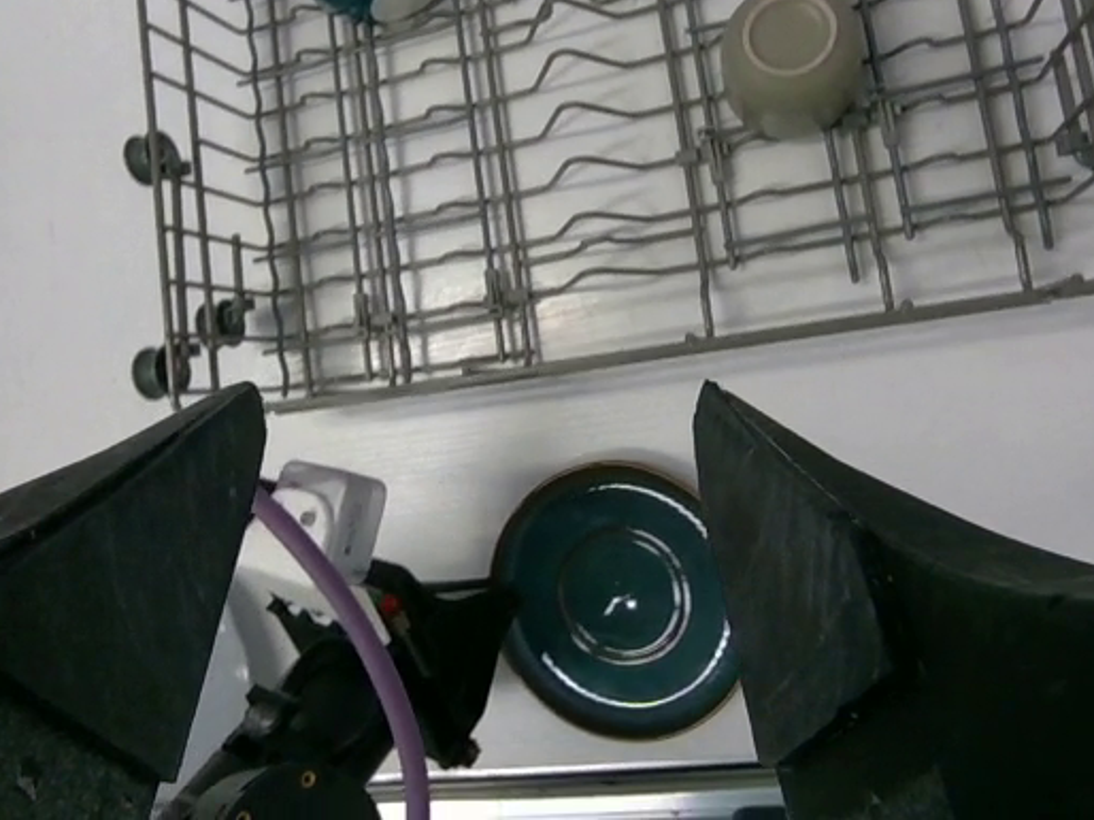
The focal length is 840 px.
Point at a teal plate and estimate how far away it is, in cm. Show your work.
Location: (618, 640)
Endpoints: (585, 468), (635, 738)
Apparent size = √((635 − 585)² + (738 − 468)²) = 275 px
Physical size ≈ 13.8 cm
Depth = focal length × physical size / apparent size = 840 × 13.8 / 275 = 42.2 cm
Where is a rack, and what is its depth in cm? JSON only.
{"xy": [518, 186], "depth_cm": 47.5}
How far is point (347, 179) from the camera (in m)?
0.51
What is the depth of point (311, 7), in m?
0.53
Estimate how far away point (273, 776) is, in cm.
25.2
